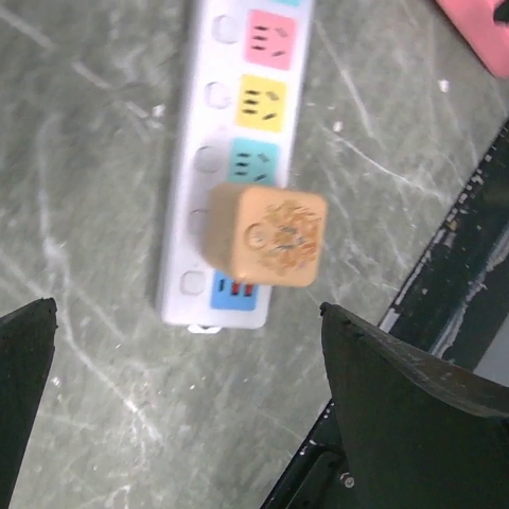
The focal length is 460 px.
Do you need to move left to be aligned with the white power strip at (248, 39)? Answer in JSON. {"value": false}
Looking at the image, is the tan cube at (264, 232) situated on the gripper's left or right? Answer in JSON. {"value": "right"}
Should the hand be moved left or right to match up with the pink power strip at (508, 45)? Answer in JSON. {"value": "right"}
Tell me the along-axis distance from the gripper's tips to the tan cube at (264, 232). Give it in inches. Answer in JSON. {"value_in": 3.7}
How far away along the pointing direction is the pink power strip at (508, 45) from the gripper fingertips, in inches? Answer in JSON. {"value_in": 10.8}
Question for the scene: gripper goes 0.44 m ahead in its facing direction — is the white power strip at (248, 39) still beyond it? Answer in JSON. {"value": false}
